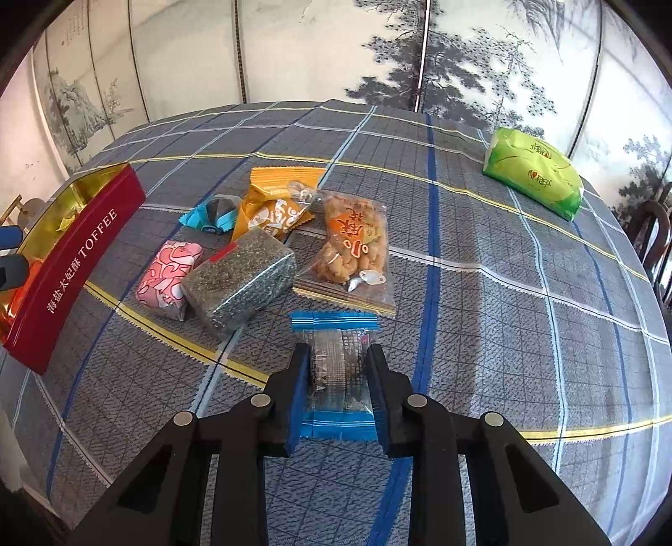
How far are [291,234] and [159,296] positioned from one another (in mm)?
102

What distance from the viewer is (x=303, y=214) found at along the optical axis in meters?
0.19

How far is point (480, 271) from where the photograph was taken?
16.4cm

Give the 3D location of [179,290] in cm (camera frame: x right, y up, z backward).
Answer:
(-9.0, -0.3, -12.9)

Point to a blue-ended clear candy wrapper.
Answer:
(334, 361)

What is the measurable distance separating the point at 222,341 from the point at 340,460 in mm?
89

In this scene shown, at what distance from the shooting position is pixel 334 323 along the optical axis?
11.9 cm

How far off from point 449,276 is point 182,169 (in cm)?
32.3

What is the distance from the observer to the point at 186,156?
290 millimetres

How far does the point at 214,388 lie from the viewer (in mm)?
117

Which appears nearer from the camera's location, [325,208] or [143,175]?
[325,208]

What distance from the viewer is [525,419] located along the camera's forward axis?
0.336ft

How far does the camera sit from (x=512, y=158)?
0.22 meters

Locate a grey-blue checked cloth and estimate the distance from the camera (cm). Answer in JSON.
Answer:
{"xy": [483, 261], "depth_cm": 17.0}

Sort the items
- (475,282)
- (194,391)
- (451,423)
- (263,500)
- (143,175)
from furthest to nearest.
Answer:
(143,175) > (475,282) > (194,391) > (451,423) > (263,500)

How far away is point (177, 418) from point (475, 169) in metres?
0.35

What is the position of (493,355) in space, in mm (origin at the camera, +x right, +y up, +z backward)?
(92, -42, -127)

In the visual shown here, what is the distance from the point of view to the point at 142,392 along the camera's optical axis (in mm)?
109
